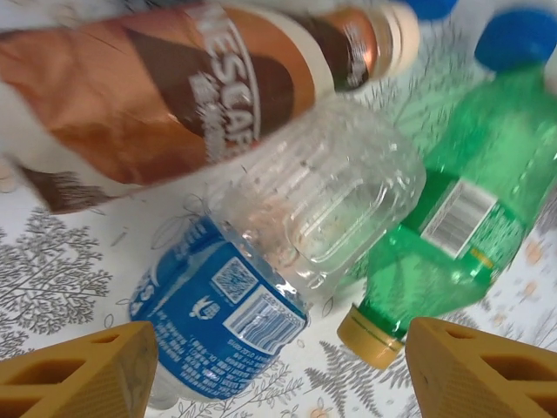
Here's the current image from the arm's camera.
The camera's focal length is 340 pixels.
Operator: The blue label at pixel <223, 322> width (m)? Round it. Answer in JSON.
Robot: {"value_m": 0.06}
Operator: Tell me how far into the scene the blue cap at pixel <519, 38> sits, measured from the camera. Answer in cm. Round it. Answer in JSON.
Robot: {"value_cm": 15}
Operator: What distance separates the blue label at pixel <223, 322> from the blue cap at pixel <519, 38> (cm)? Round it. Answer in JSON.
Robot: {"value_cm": 18}
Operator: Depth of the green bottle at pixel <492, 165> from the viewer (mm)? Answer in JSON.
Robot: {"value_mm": 150}
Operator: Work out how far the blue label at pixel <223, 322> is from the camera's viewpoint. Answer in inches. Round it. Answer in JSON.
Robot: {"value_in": 5}
